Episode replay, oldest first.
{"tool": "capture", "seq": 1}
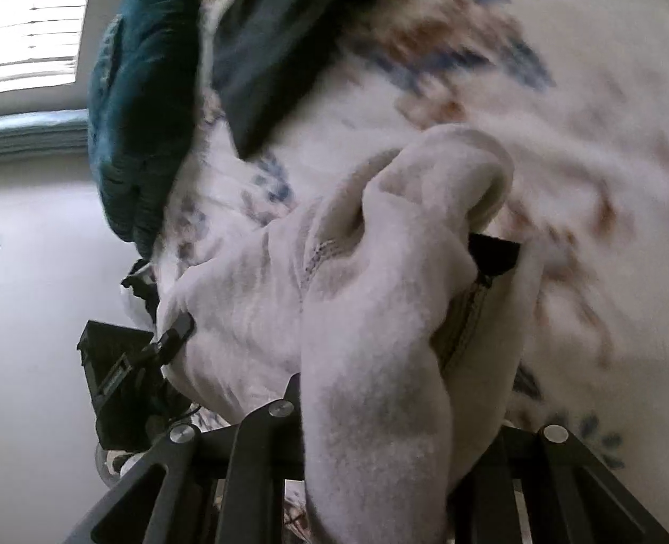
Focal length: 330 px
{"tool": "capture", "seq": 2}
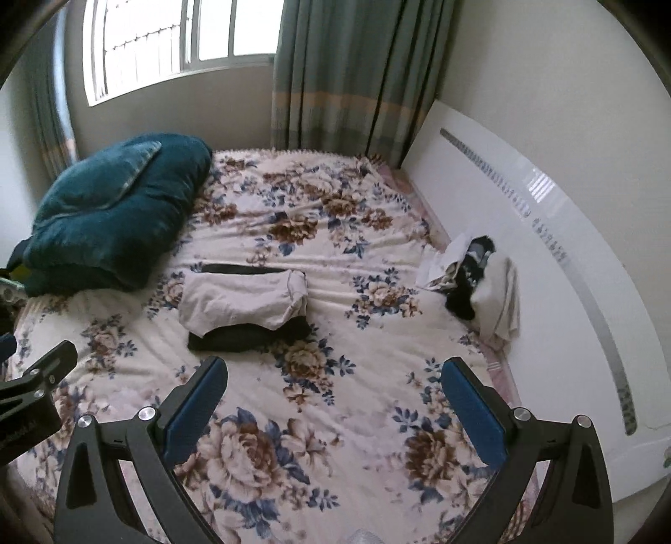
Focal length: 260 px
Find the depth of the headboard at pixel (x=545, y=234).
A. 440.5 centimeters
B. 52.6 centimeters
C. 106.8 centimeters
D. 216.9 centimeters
B. 52.6 centimeters
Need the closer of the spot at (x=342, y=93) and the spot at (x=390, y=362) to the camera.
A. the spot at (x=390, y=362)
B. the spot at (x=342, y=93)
A. the spot at (x=390, y=362)
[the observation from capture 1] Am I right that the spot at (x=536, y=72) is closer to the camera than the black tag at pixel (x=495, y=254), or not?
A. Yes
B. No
B. No
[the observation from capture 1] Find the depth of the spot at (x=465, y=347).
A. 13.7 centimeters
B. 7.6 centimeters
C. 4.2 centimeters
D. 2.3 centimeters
B. 7.6 centimeters
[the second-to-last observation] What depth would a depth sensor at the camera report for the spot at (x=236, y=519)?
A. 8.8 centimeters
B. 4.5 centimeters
B. 4.5 centimeters
